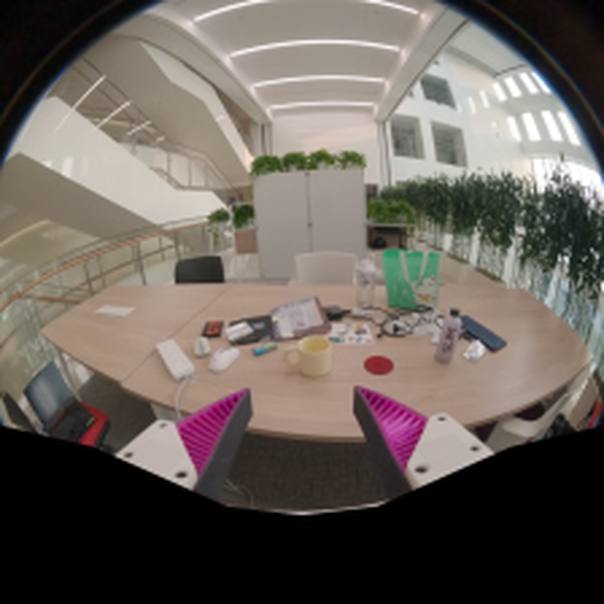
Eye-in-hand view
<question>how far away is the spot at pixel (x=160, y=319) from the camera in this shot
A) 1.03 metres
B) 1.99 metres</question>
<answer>A</answer>
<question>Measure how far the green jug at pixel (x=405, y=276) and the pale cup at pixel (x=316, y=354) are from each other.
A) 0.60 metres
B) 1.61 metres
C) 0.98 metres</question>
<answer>A</answer>
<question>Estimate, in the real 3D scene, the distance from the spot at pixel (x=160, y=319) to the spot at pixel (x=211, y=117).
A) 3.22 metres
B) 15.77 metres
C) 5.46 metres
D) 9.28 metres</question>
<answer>C</answer>
